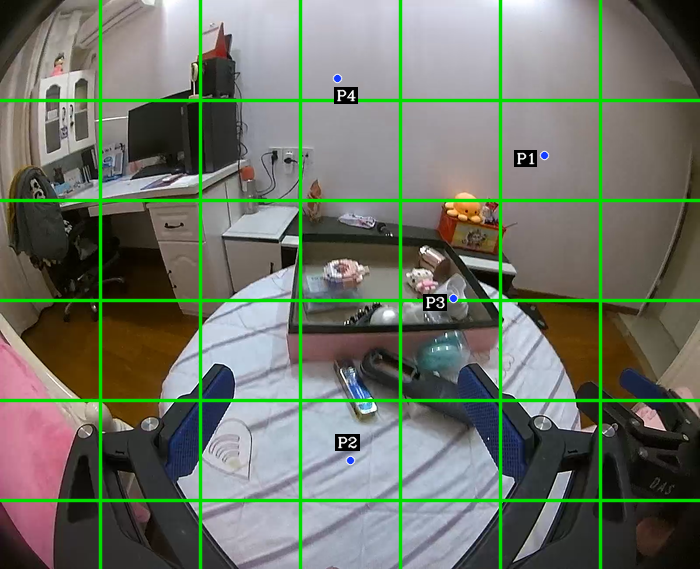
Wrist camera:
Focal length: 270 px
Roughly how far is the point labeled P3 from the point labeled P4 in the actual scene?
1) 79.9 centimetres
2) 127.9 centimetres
2) 127.9 centimetres
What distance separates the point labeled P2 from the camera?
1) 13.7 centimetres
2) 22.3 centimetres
2) 22.3 centimetres
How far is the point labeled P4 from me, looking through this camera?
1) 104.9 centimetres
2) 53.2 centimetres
1) 104.9 centimetres
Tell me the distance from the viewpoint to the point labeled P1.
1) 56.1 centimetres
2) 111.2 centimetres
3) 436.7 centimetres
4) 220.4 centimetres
2) 111.2 centimetres
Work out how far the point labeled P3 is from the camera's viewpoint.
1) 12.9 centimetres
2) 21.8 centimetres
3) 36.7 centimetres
3) 36.7 centimetres
